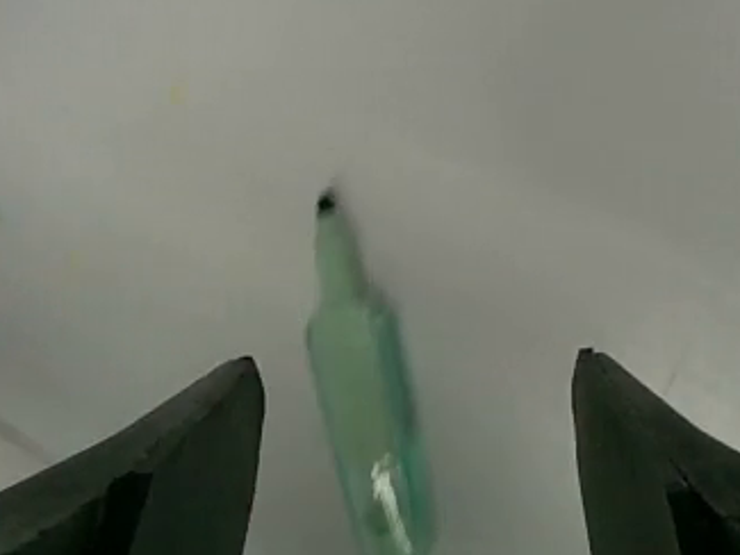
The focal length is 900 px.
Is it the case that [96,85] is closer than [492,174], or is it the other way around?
[492,174]

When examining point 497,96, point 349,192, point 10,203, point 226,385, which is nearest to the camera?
point 226,385

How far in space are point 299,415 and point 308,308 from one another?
35 mm

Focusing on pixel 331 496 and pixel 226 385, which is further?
pixel 331 496

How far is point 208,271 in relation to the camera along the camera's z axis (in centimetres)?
29.0

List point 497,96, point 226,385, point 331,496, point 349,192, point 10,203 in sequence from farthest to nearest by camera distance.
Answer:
1. point 10,203
2. point 331,496
3. point 349,192
4. point 497,96
5. point 226,385

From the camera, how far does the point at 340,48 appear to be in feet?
0.841

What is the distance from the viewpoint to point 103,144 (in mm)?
297

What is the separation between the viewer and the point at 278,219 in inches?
10.84

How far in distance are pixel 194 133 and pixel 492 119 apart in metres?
0.096

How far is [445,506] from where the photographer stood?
270mm

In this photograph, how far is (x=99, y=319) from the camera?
1.024 feet

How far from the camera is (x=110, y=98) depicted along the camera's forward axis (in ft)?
0.962

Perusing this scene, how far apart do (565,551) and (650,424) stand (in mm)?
165

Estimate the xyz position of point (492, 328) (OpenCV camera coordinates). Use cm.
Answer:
(3.5, 1.4, 25.3)

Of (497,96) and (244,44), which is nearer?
(497,96)

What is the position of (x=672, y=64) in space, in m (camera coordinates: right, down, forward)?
(0.076, -0.053, 0.219)

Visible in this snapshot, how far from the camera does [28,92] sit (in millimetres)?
306

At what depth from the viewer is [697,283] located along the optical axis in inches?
8.92

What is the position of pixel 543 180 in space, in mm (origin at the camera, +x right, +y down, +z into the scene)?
(47, -26, 239)

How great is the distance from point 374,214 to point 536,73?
2.44 inches

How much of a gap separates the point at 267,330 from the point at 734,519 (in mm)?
218
